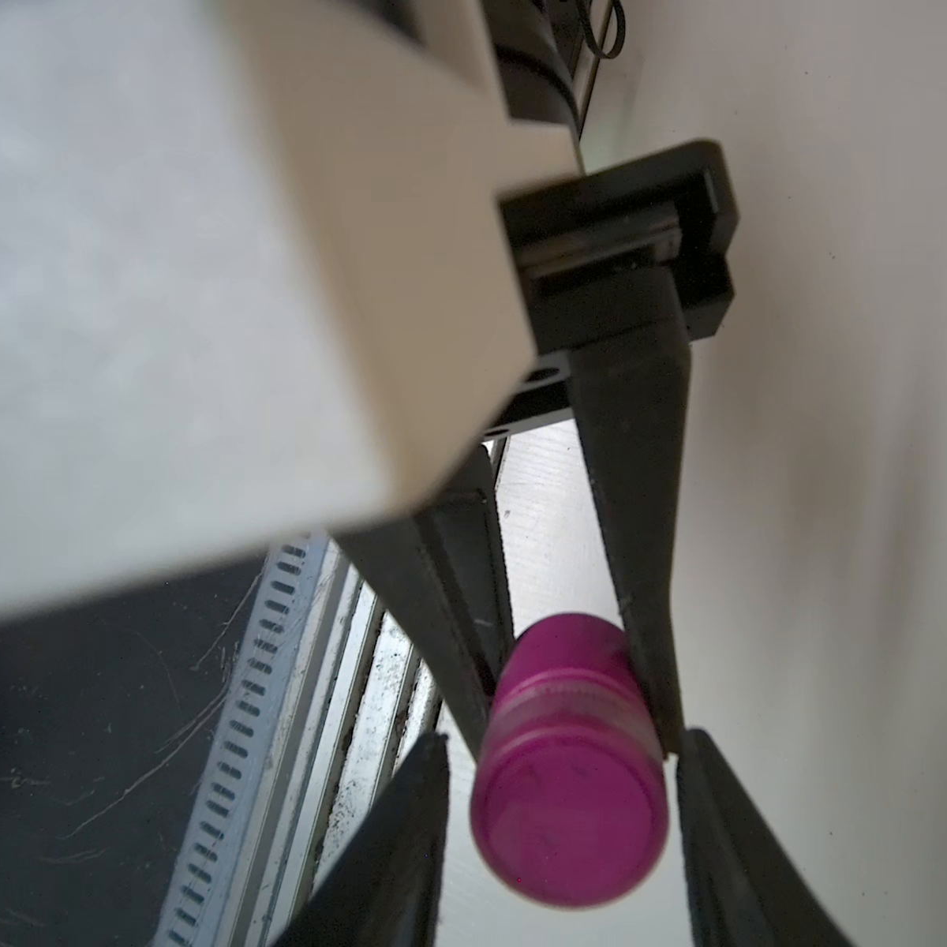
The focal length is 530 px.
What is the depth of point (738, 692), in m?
0.249
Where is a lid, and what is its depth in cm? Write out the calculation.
Pixel: (570, 820)
Edge pixels: (476, 769), (662, 753)
Size in pixels = sqrt((662 - 476)^2 + (769 - 753)^2) = 187 px
Real size ≈ 3.2 cm
Distance = focal length * real size / size in pixels = 530 * 3.2 / 187 = 9.1 cm
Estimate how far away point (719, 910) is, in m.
0.076
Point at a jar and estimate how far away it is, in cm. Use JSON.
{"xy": [563, 656], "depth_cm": 10.2}
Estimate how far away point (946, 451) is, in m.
0.244
